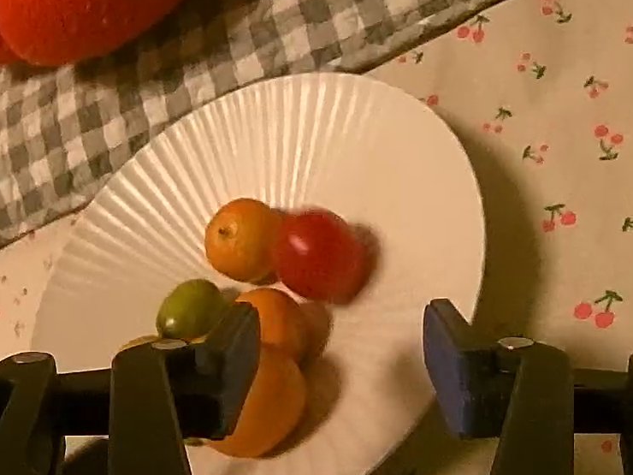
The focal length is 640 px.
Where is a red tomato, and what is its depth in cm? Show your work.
Pixel: (320, 252)
Endpoints: (274, 249), (369, 260)
Size in pixels = √((369 - 274)² + (260 - 249)²) = 96 px
Physical size ≈ 3.7 cm
Depth = focal length · physical size / size in pixels = 640 · 3.7 / 96 = 24.7 cm
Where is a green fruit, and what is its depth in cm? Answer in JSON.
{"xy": [192, 306], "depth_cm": 25.5}
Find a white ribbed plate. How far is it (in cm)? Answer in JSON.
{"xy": [348, 145], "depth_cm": 27.5}
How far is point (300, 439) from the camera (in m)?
0.203
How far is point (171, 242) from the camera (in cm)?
29.9
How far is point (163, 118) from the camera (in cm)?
35.3
